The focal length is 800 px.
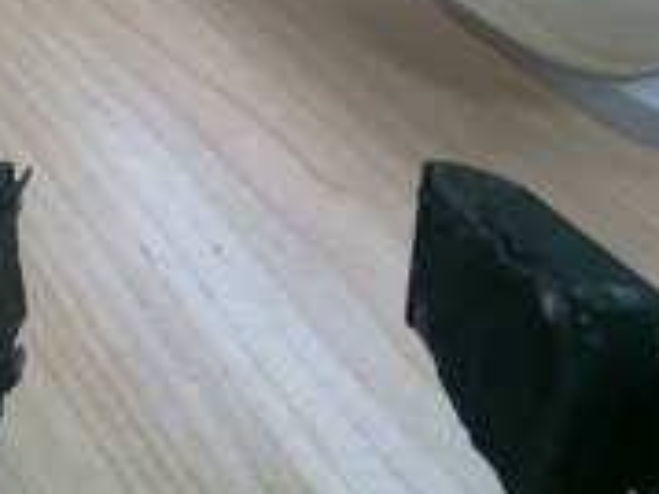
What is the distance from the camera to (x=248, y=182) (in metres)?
0.20

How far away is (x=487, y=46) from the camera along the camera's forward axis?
0.753 feet

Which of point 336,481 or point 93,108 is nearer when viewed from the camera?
point 336,481

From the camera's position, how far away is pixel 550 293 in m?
0.08

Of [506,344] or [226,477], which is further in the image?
[226,477]

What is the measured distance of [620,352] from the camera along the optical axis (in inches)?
3.06

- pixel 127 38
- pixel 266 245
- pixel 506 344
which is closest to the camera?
pixel 506 344

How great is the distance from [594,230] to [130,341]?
0.11 m

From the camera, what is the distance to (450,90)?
0.22 m

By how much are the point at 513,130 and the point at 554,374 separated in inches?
5.77

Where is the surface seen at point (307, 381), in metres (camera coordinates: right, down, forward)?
(-0.006, 0.029, 0.182)

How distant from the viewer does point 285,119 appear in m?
0.21

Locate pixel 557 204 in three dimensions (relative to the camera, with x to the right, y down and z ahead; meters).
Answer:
(0.053, -0.011, 0.207)

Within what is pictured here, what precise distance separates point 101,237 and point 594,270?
0.14m

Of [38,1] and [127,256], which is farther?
[38,1]

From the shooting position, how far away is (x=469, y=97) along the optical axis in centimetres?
22.1

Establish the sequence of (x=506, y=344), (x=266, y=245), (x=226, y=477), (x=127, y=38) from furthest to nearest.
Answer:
(x=127, y=38) → (x=266, y=245) → (x=226, y=477) → (x=506, y=344)

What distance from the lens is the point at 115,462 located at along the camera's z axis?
170 mm

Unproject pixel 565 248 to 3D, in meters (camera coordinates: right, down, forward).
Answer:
(0.022, 0.000, 0.085)

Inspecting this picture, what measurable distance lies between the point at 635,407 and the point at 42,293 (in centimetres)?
14.1

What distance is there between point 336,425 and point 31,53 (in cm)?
13.2

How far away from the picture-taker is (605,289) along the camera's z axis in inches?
3.08
